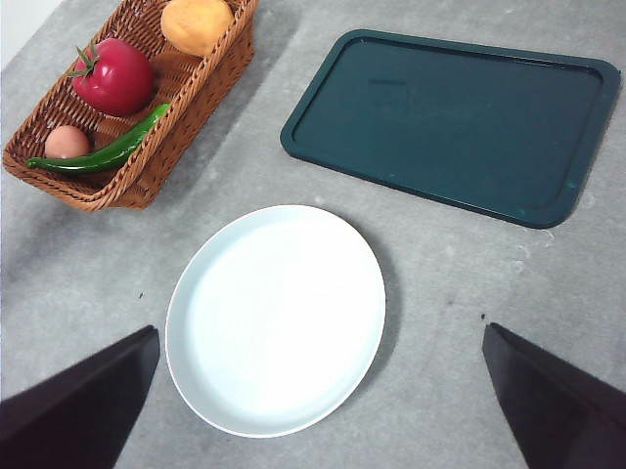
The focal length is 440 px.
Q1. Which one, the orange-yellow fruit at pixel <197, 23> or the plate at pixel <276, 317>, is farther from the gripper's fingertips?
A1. the orange-yellow fruit

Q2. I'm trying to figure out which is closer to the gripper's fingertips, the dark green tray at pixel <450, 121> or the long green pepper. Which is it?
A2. the dark green tray

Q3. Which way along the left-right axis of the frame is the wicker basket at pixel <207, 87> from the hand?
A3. left

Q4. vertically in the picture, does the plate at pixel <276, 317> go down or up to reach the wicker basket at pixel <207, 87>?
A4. up

